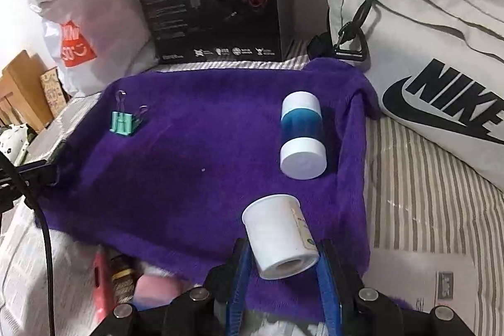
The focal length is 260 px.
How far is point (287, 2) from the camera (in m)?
0.297
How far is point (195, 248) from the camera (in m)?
0.182
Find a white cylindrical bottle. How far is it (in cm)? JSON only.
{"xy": [279, 235], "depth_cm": 10.8}
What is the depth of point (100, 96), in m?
0.276
